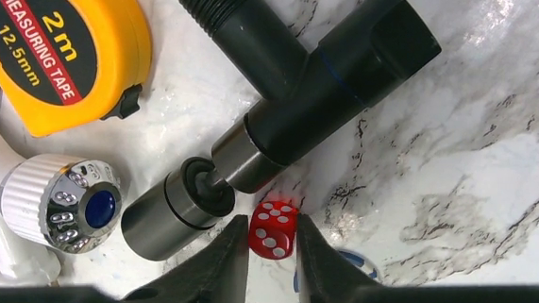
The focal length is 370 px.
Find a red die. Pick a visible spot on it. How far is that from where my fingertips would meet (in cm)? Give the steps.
Where the fingertips would meet: at (273, 224), depth ≈ 14.9 cm
Red die: at (272, 232), depth ≈ 14.7 cm
Ahead = object depth - fingertip depth = 14.7 - 14.9 = -0.2 cm
Right of the fingertips ≈ 0.0 cm
Down from the fingertips ≈ 0.3 cm
Total distance = √(ahead² + right² + down²) = √((-0.2)² + 0.0² + 0.3²) = 0.4 cm
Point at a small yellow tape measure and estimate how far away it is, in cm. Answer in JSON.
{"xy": [69, 39], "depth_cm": 11.7}
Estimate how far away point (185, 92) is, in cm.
14.0
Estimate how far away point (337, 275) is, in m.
0.086
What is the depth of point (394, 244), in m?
0.155
